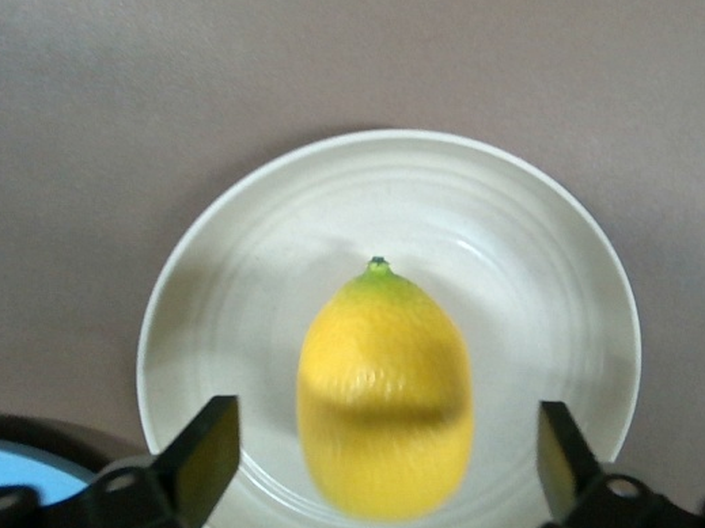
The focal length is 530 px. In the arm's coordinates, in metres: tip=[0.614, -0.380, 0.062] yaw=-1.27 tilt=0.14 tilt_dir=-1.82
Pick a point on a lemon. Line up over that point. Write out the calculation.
Lemon: pixel (385, 392)
Where the gripper would land: (389, 427)
Offset right in the picture: about -0.002 m
Offset up in the picture: about 0.012 m
Picture right, in the arm's axes = (cos(yaw), sin(yaw)) = (cos(-1.27), sin(-1.27)) = (0.296, -0.955)
Picture up, in the arm's axes = (-sin(yaw), cos(yaw)) = (0.955, 0.296)
Move = offset right * picture right + offset up * picture up = -0.002 * (0.296, -0.955) + 0.012 * (0.955, 0.296) = (0.011, 0.005) m
New position = tip + move = (0.614, -0.380) + (0.011, 0.005) = (0.625, -0.375) m
Distance to move = sqrt(0.011^2 + 0.005^2) = 0.012 m
Already lined up (within 0.02 m)? 0.012 < 0.02, so yes
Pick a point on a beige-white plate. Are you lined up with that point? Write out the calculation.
Beige-white plate: pixel (527, 250)
Where the gripper would land: (389, 427)
Offset right in the picture: about 0.060 m
Offset up in the picture: about 0.043 m
Picture right, in the arm's axes = (cos(yaw), sin(yaw)) = (cos(-1.27), sin(-1.27)) = (0.296, -0.955)
Picture up, in the arm's axes = (-sin(yaw), cos(yaw)) = (0.955, 0.296)
Move = offset right * picture right + offset up * picture up = 0.060 * (0.296, -0.955) + 0.043 * (0.955, 0.296) = (0.059, -0.045) m
New position = tip + move = (0.614, -0.380) + (0.059, -0.045) = (0.673, -0.425) m
Distance to move = sqrt(0.059^2 + (-0.045)^2) = 0.074 m
Lined up (within 0.02 m)? 0.074 >= 0.02, so no
